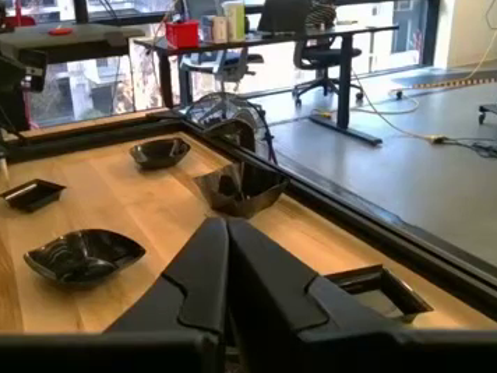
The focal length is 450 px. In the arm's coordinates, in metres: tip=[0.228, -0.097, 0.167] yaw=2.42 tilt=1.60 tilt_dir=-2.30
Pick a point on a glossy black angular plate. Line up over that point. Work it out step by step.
Glossy black angular plate: at (87, 254)
Where the gripper would land: below the image
Gap right in the image ≈ -0.115 m
Gap up in the image ≈ 0.272 m
Image right, in the arm's axes = (cos(yaw), sin(yaw)) = (cos(2.42), sin(2.42)) = (-0.751, 0.661)
Image up, in the arm's axes = (-sin(yaw), cos(yaw)) = (-0.661, -0.751)
Move = gap right * image right + gap up * image up = -0.115 * (-0.751, 0.661) + 0.272 * (-0.661, -0.751) = (-0.093, -0.280) m
New position = tip + move = (0.228, -0.097) + (-0.093, -0.280) = (0.135, -0.377) m
Distance to move = sqrt((-0.093)^2 + (-0.280)^2) = 0.295 m
Lined up already (within 0.02 m)? 0.295 >= 0.02, so no
